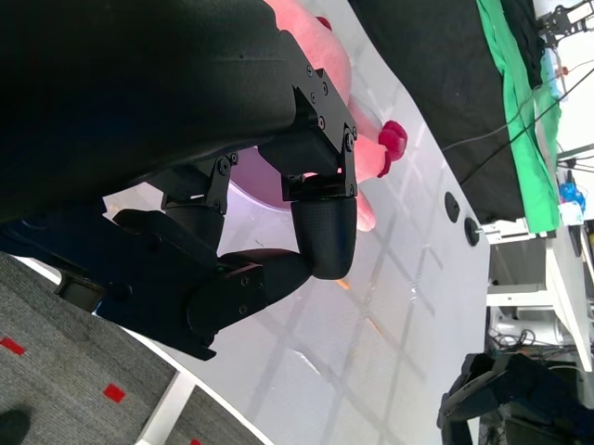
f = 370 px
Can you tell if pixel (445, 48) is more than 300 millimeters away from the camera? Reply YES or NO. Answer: YES
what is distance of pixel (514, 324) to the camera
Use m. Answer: About 2.039 meters from the camera.
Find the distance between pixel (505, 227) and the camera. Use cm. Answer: The depth is 99.4 centimeters.
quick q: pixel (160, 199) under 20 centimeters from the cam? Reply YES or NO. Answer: NO
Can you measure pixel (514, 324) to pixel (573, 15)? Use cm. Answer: 155.4 centimeters
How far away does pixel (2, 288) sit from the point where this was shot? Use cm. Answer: The camera is 70.3 centimeters from pixel (2, 288).
